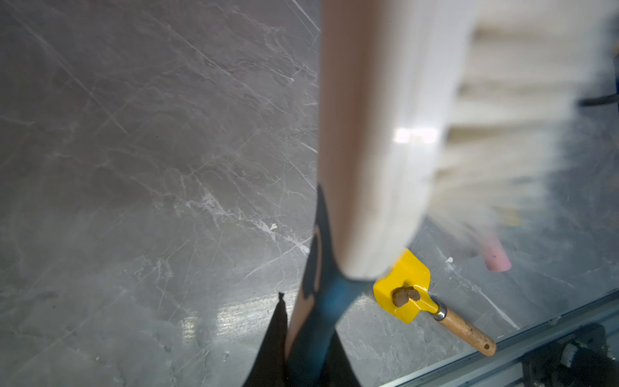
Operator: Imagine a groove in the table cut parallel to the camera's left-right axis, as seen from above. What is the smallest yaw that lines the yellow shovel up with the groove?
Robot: ~38°
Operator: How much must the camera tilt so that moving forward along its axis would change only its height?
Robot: ~18°
